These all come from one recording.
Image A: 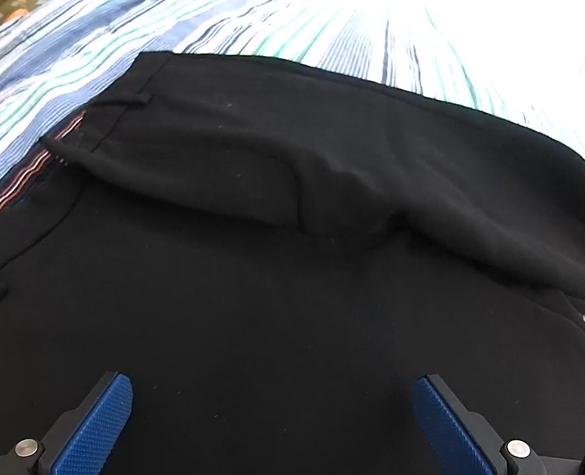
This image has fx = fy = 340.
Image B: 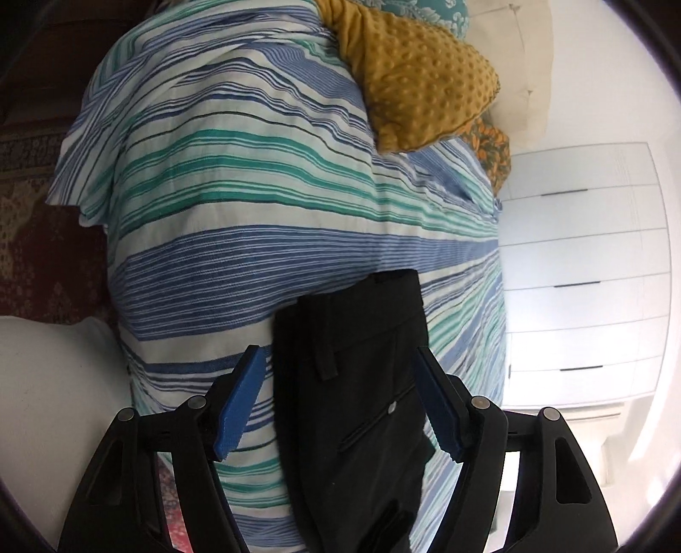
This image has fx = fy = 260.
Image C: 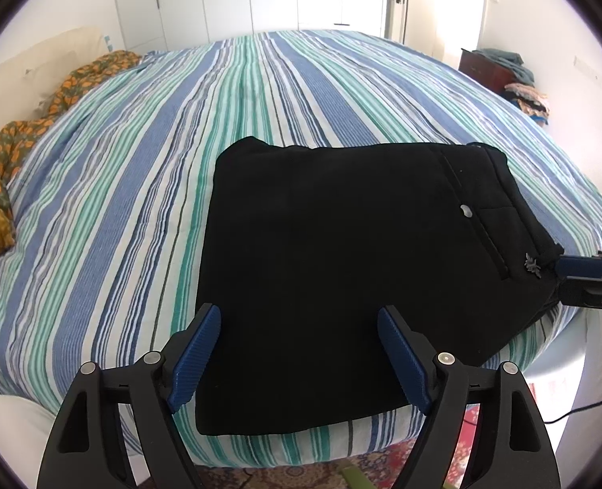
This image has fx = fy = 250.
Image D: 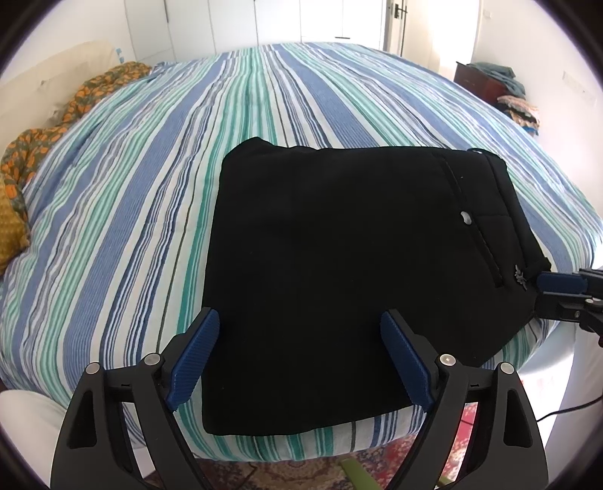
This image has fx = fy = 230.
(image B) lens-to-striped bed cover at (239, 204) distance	5.2 inches
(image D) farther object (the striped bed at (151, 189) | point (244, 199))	The striped bed at (151, 189)
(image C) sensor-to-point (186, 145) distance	11.9 inches
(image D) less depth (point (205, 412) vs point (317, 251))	Point (205, 412)
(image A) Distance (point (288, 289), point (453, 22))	38.8 inches
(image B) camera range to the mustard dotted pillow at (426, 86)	9.4 inches
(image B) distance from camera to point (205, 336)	4.8 inches
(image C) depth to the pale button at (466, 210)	5.8 inches
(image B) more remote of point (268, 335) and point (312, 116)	Point (312, 116)
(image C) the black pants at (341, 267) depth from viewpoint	5.4 inches
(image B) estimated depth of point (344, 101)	9.1 inches
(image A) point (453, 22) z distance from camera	28.7 inches
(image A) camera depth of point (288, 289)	5.2 inches
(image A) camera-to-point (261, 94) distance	9.3 inches
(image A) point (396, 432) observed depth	3.9 inches
